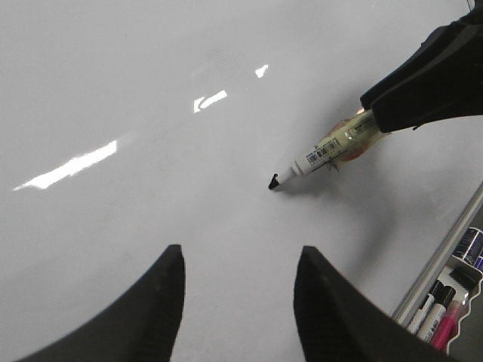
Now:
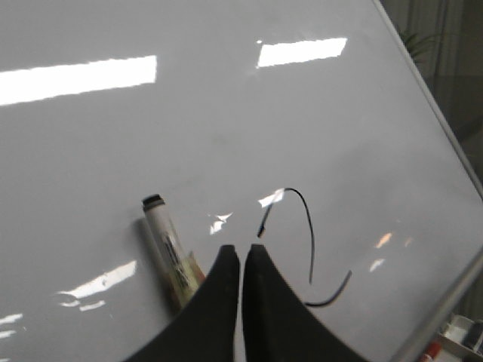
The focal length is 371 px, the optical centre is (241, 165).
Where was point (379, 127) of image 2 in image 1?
[411, 25]
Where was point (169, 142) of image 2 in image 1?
[150, 69]
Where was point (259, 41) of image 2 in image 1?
out of view
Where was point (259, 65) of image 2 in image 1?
out of view
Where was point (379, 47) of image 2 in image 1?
out of view
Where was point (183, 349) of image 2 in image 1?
on the gripper
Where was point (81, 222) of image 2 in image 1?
[34, 205]
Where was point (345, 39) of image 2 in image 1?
out of view
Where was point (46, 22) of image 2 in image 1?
out of view
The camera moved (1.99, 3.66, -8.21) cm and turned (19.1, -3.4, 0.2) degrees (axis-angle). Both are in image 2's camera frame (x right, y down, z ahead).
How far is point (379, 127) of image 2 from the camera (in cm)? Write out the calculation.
In image 1: (411, 25)
Lens distortion: small
With the camera's turn undone = (411, 25) rotated by (-19.1, 3.4, -0.2) degrees = (426, 152)
Shift in x = 426 - 379 = 47 px
Pixels from centre = 426 - 241 = 185 px
Depth = (focal length * move right - pixels from centre * move ahead) / shift = (371 * 1.99 - 185 * (-8.21)) / 47 = (738.29 - (-1518.85)) / 47 = 2257.14 / 47 = 48.0 cm
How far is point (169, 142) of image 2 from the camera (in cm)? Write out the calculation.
In image 1: (150, 69)
Lens distortion: small
With the camera's turn undone = (150, 69) rotated by (-19.1, 3.4, -0.2) degrees = (175, 195)
Shift in y = 195 - 142 = 53 px
Pixels from centre = 195 - 165 = 30 px
Depth = (focal length * move down - pixels from centre * move ahead) / shift = (371 * 3.66 - 30 * (-8.21)) / 53 = (1357.86 - (-246.3)) / 53 = 1604.16 / 53 = 30.3 cm
